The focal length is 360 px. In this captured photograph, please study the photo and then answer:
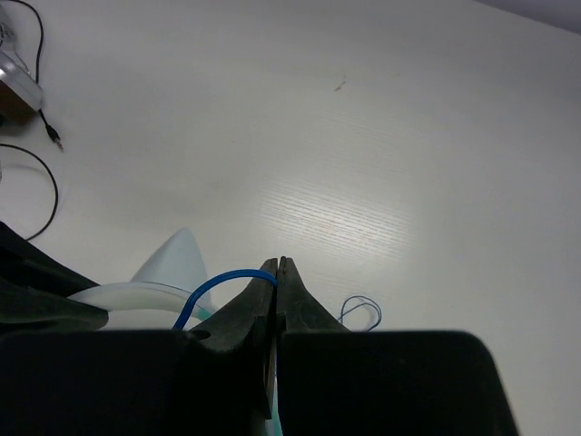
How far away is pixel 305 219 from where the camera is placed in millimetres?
405

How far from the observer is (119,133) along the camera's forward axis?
0.399m

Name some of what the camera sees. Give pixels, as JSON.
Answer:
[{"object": "thin blue cable", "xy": [203, 287]}]

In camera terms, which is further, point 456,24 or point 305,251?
point 456,24

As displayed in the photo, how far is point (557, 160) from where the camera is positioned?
458 mm

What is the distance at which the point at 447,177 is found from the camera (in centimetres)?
43.4

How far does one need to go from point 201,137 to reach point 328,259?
19.9 cm

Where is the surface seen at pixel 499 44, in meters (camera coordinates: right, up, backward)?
(0.283, 0.240, -0.483)

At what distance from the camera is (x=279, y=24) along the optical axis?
17.62 inches

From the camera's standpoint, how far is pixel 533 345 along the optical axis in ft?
1.334

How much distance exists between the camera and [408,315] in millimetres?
398

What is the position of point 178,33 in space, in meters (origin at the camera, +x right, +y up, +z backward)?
(-0.138, 0.226, -0.429)

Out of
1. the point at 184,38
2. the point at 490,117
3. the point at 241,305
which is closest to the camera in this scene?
the point at 241,305

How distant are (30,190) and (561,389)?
2.049 ft

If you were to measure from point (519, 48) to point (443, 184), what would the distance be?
23.7 cm

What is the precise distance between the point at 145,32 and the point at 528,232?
52.3cm

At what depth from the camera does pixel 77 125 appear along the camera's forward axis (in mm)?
395

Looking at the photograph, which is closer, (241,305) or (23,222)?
(241,305)
